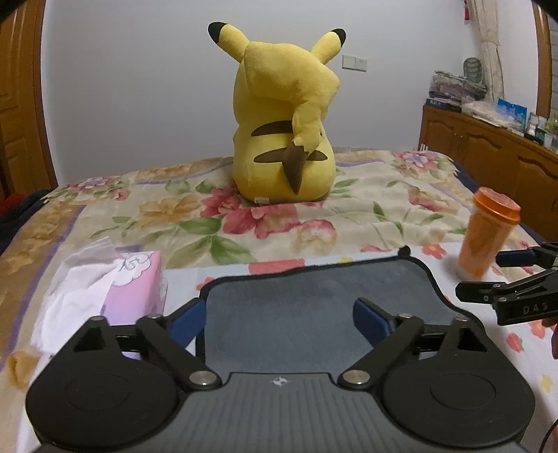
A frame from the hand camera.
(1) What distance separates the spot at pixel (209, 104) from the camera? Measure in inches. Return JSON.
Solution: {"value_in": 49.4}
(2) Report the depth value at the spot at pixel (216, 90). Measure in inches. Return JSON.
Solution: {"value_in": 48.1}
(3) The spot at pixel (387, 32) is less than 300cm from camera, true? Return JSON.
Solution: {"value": true}
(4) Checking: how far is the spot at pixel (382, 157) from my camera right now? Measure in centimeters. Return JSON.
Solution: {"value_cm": 82.2}
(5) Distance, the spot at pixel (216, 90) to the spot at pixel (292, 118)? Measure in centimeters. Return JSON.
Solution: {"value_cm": 102.8}
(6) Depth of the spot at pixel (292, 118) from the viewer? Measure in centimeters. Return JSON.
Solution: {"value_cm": 46.8}
